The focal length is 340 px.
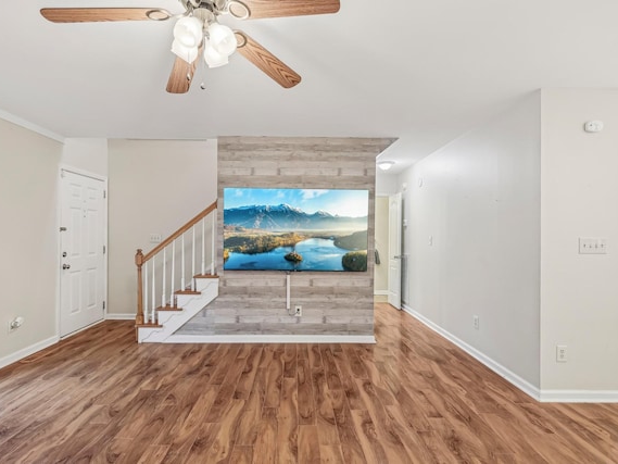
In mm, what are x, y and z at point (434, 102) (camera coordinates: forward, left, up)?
(3058, -1108, 1140)

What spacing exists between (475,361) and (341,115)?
9.31ft

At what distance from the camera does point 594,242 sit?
2.79 metres

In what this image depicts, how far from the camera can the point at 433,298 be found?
4.80 metres

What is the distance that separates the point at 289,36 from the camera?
2.04m

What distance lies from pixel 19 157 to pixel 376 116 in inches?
144

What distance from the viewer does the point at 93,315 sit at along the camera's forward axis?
187 inches

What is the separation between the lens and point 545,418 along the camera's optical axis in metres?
2.48

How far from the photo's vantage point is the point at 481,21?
1934 millimetres

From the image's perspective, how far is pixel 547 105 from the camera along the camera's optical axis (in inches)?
111

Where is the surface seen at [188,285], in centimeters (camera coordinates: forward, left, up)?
(479, 171, -76)

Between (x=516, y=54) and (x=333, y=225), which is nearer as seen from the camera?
(x=516, y=54)

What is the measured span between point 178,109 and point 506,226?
128 inches

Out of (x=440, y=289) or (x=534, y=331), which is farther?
(x=440, y=289)

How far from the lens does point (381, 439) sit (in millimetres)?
2163

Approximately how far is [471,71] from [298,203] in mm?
2249

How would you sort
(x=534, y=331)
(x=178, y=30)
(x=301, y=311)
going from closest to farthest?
(x=178, y=30), (x=534, y=331), (x=301, y=311)

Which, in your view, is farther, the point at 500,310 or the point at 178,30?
the point at 500,310

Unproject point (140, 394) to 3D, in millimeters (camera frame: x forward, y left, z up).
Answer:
(2679, 1344, -1299)

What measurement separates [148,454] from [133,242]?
3761 millimetres

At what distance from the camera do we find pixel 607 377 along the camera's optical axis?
2790 millimetres

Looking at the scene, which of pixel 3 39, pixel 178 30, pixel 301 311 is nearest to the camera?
pixel 178 30

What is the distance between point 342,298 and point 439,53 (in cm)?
281
